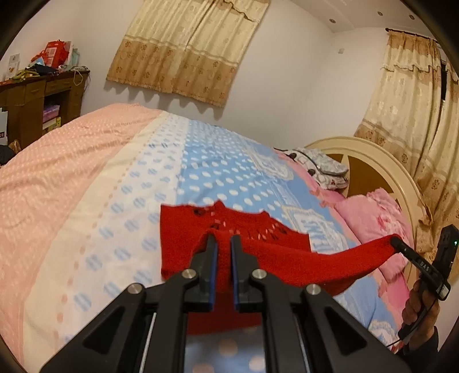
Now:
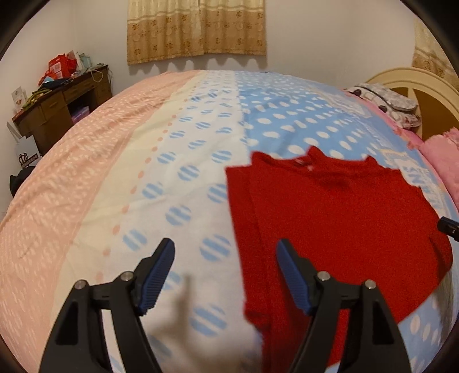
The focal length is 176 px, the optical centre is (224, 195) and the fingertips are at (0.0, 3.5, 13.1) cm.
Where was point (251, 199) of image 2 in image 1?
[171, 224]
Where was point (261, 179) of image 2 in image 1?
[178, 215]
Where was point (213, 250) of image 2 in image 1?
[148, 245]
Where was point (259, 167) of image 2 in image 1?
[181, 209]
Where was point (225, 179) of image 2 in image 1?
[159, 211]
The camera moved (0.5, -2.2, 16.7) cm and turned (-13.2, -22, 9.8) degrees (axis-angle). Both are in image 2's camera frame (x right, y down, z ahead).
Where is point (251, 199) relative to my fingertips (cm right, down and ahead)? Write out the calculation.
Same point in image 1: (171, 224)
Lens distortion: too large to triangulate
Estimated depth ≈ 17.3 cm
Right of the camera = (x - centre x) · depth / focal length = (251 - 224) · 17.3 / 176 = 2.7 cm
Down from the camera = (y - centre y) · depth / focal length = (199 - 195) · 17.3 / 176 = 0.4 cm
Offset = (right, down, depth) - fingertips = (2.7, 0.4, 17.3) - (0.0, 3.5, 13.1) = (2.7, -3.1, 4.2) cm
Between the fingers? no
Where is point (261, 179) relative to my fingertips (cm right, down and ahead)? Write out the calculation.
Same point in image 1: (178, 215)
Lens distortion: too large to triangulate
Estimated depth ≈ 18.7 cm
Right of the camera ≈ 4.1 cm
Down from the camera ≈ -1.8 cm
Offset = (right, down, depth) - fingertips = (4.1, -1.8, 18.7) - (0.0, 3.5, 13.1) = (4.1, -5.3, 5.6) cm
Between the fingers? no
